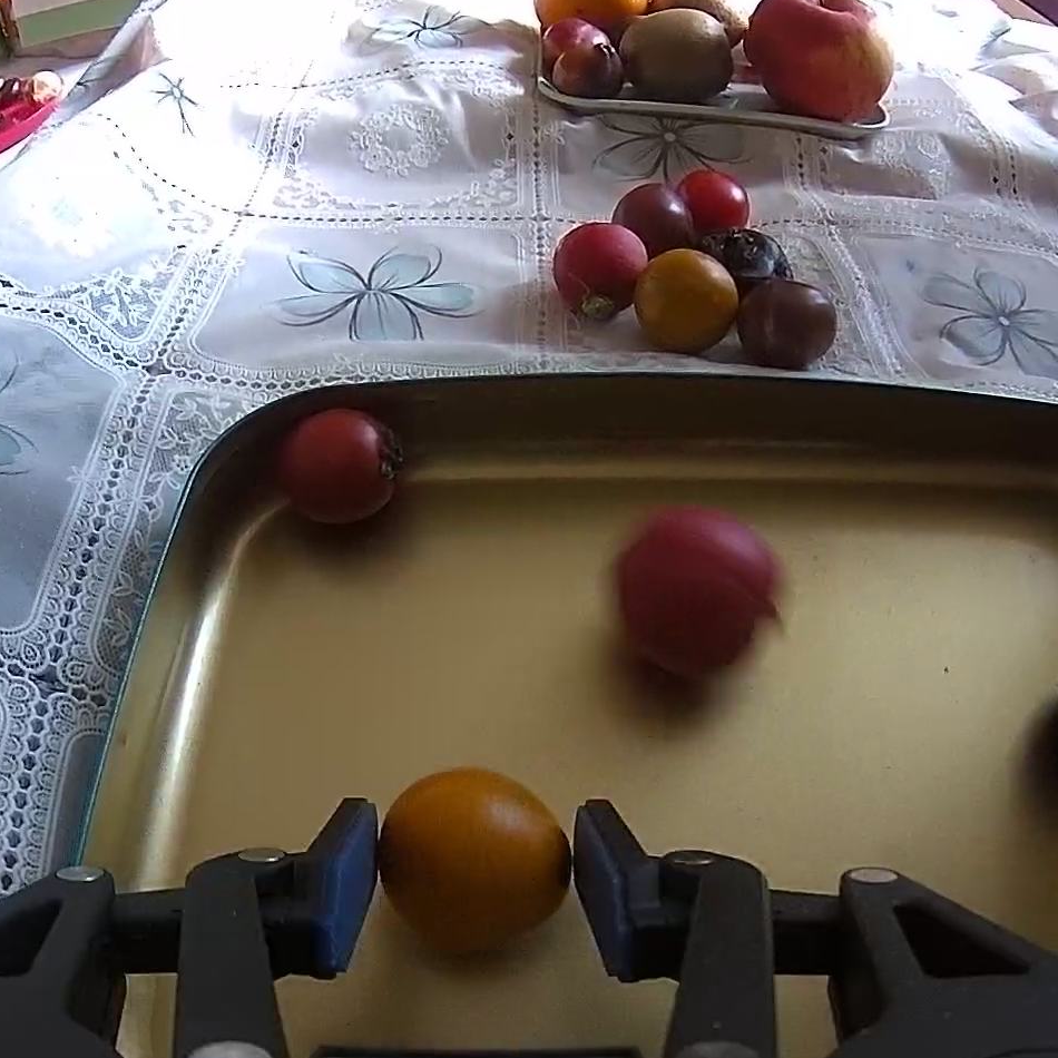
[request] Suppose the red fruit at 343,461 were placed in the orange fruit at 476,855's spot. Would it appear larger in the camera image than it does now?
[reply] Yes.
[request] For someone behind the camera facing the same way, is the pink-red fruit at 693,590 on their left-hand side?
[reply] No.
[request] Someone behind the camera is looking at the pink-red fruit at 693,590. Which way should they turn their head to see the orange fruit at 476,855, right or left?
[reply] Left.
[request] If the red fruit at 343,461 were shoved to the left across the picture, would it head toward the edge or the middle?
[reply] The edge.
